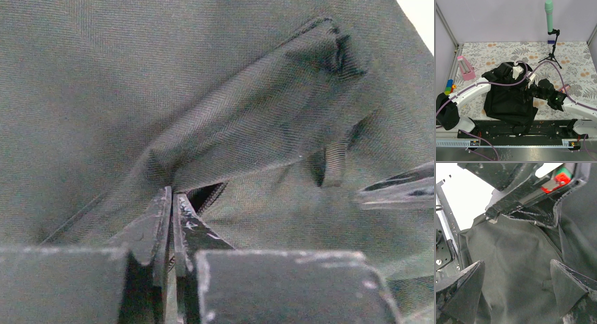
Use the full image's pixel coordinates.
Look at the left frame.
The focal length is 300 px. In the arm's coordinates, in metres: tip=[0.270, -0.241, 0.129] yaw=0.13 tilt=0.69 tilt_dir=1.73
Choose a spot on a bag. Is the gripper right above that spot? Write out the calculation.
Bag: pixel (54, 95)
Spot straight below the gripper: (173, 186)
Gap right in the picture ~ -0.064 m
Gap up in the picture ~ 0.051 m
Picture right, in the arm's axes = (cos(yaw), sin(yaw)) = (cos(0.13), sin(0.13)) = (0.992, 0.130)
Picture up, in the arm's axes = (-sin(yaw), cos(yaw)) = (-0.130, 0.992)
Move = gap right * picture right + gap up * picture up = -0.064 * (0.992, 0.130) + 0.051 * (-0.130, 0.992) = (-0.070, 0.042) m
Goal = tip + move = (0.270, -0.241) + (-0.070, 0.042) = (0.200, -0.199) m
Distance to move = sqrt((-0.070)**2 + 0.042**2) = 0.082 m
Lined up (within 0.02 m)? 0.082 >= 0.02, so no
